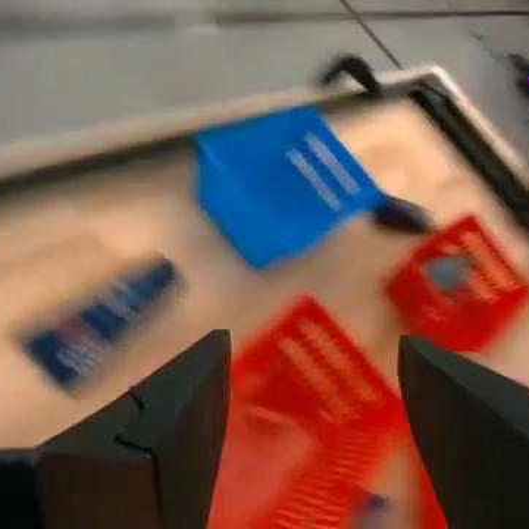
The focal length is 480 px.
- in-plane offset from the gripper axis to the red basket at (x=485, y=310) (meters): right: 0.207, down: 0.151
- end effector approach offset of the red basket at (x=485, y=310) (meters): 0.347
